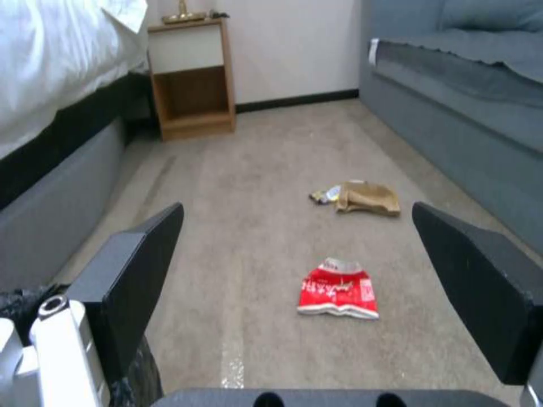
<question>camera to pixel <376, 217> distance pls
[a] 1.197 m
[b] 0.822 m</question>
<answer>b</answer>
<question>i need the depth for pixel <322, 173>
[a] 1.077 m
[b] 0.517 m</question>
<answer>a</answer>
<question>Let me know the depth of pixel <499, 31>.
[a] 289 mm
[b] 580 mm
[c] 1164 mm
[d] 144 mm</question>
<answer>c</answer>
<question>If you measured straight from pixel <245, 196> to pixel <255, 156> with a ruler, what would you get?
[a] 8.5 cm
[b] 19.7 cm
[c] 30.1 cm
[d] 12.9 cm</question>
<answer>c</answer>
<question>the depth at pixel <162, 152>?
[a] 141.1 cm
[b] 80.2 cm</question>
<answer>a</answer>
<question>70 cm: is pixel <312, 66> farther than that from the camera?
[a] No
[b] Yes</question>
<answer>b</answer>
